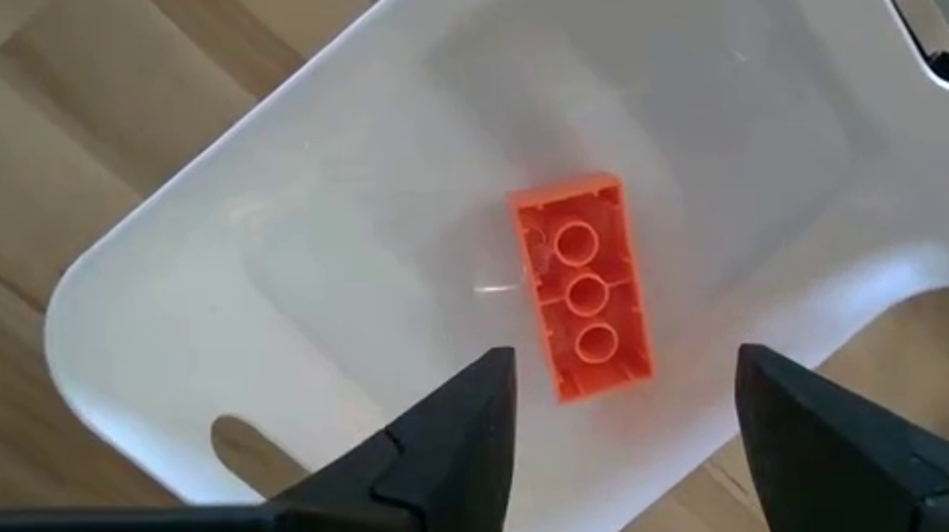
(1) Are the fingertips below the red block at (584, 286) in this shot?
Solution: yes
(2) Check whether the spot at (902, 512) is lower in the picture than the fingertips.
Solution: yes
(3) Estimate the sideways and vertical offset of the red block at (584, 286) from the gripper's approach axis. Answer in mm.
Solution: 7 millimeters left, then 20 millimeters down
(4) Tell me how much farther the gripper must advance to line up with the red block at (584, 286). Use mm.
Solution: 84 millimeters
